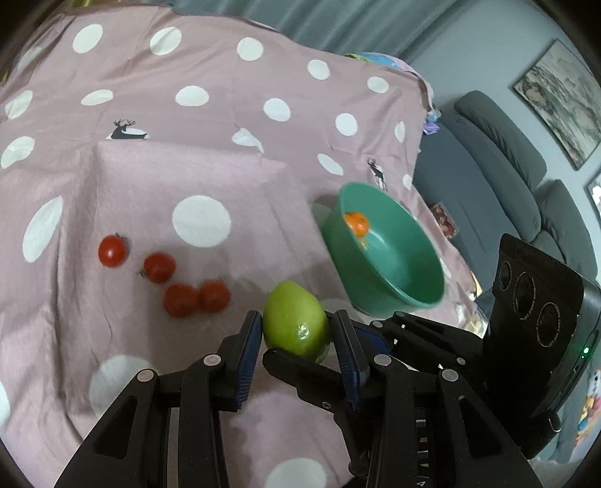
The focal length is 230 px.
The distance of the green pear-like fruit near (295, 323) from the teal bowl near (409, 285) is about 0.305 m.
The actual distance between point (323, 257) and point (367, 303) is close to 0.074 m.
The depth of the teal bowl near (409, 285) is 0.348 m.
In the real scene, point (459, 202) and the pink dotted cloth near (169, 169) are separated by 0.855 m, point to point.
Between point (120, 272) and point (458, 212), the distance is 0.894 m.
